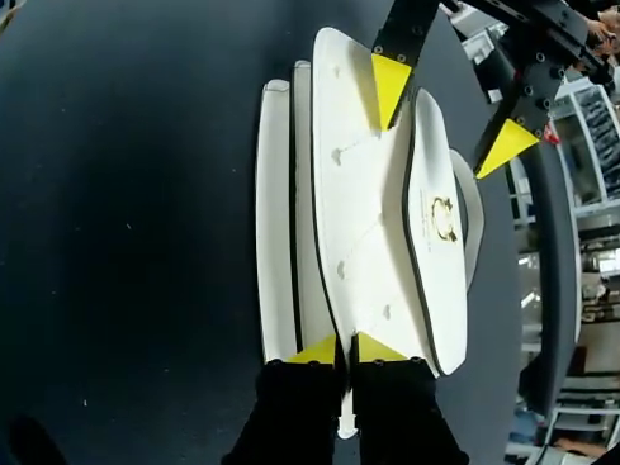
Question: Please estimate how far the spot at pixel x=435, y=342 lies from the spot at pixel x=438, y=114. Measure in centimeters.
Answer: 15.4 cm

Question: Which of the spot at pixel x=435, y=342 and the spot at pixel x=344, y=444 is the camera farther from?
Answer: the spot at pixel x=344, y=444

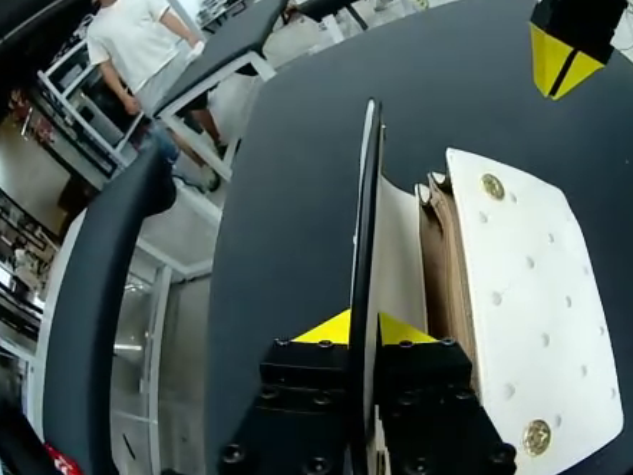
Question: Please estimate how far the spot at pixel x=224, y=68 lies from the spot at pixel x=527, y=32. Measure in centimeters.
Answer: 125.1 cm

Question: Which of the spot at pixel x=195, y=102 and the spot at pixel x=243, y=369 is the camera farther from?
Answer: the spot at pixel x=195, y=102

